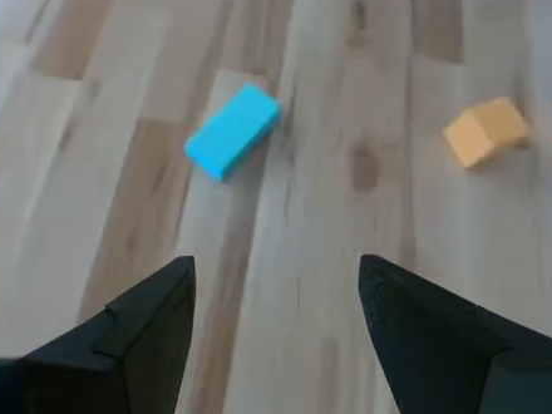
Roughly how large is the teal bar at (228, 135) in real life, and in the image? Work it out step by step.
True span ≈ 6.4 cm
Endpoints: (199, 166), (269, 94)
Span in pixels = √((269 − 199)² + (166 − 94)²) = 100 px
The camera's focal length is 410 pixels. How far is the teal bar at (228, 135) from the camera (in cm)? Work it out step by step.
Distance from the camera = focal length × true span ÷ span in pixels = 410 × 6.4 ÷ 100 = 26.2 cm
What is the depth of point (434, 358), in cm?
7.2
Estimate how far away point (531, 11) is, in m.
0.318
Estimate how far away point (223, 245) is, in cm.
23.9
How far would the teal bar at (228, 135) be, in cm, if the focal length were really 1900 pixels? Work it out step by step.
Distance from the camera = focal length × true span ÷ span in pixels = 1900 × 6.4 ÷ 100 = 121.6 cm
